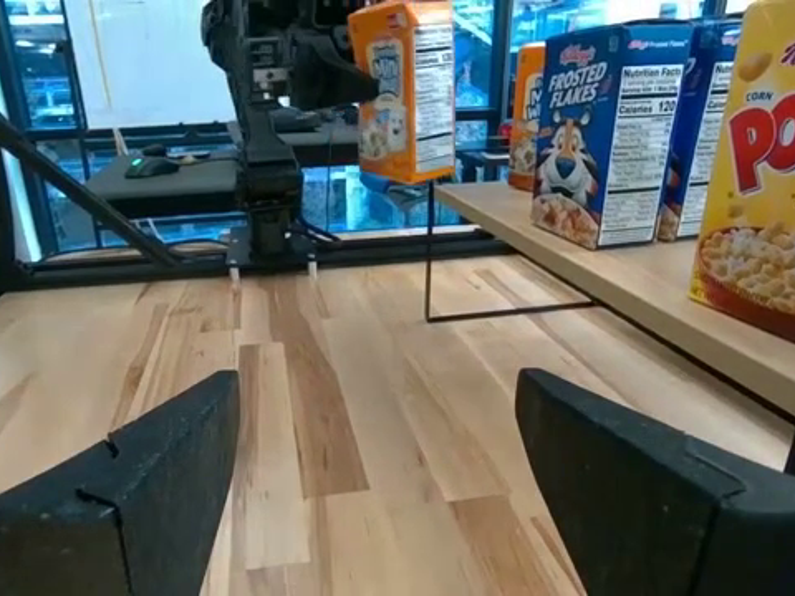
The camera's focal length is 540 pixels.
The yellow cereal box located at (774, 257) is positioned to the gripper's right.
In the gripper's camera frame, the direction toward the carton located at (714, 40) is up.
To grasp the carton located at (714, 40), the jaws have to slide right.
